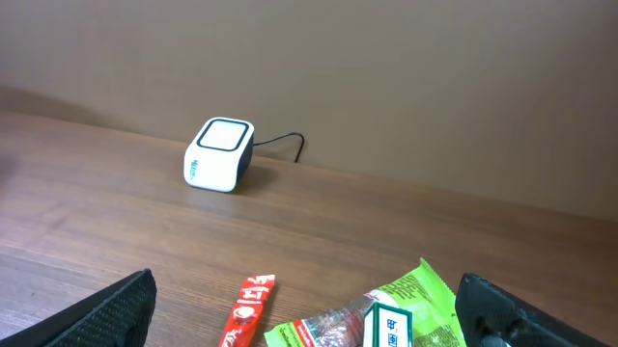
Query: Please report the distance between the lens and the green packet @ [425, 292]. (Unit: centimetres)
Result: 29.2
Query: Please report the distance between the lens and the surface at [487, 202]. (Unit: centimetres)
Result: 57.4
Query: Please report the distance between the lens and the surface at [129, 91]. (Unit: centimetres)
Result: 66.2
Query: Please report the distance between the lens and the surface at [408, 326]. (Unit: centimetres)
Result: 23.6
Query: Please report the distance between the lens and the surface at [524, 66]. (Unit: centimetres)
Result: 49.7
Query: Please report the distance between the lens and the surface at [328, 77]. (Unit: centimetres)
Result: 56.7
